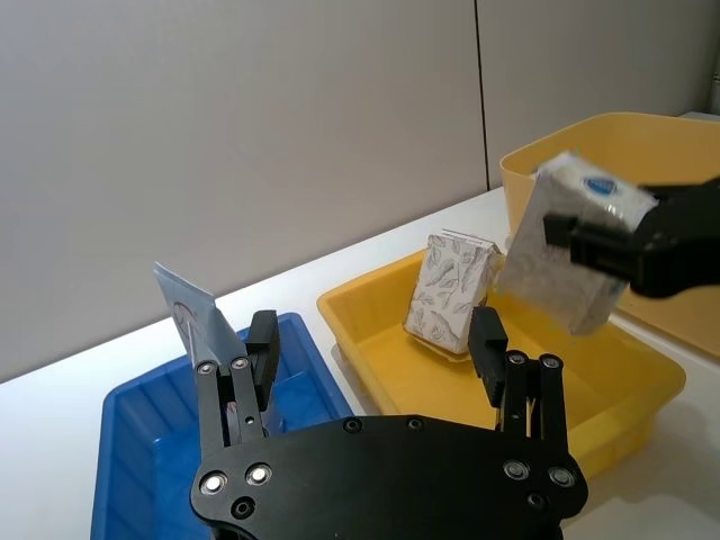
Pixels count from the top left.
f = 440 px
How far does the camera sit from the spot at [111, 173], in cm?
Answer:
Depth: 46.8 centimetres.
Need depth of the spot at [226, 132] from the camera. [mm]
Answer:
That's 505 millimetres.
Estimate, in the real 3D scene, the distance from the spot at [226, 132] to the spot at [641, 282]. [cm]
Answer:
My estimate is 45.1 centimetres.
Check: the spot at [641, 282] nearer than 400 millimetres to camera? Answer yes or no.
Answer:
yes
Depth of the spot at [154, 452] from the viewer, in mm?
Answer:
I'd estimate 397 millimetres.
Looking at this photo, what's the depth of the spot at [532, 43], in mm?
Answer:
Estimated at 638 millimetres.
